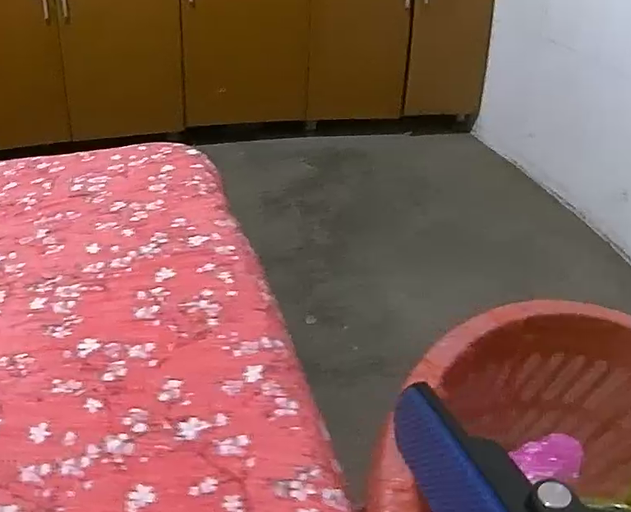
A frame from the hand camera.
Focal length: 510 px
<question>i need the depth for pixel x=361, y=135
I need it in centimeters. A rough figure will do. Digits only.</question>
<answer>187</answer>
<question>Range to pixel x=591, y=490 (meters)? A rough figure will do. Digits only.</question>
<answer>0.33</answer>
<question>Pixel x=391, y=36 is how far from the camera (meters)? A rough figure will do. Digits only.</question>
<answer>1.65</answer>
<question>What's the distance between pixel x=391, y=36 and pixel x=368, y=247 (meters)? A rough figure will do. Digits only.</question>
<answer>0.84</answer>
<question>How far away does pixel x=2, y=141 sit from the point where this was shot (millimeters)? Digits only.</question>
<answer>1389</answer>
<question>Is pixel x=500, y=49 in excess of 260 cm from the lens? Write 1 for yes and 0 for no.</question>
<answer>0</answer>
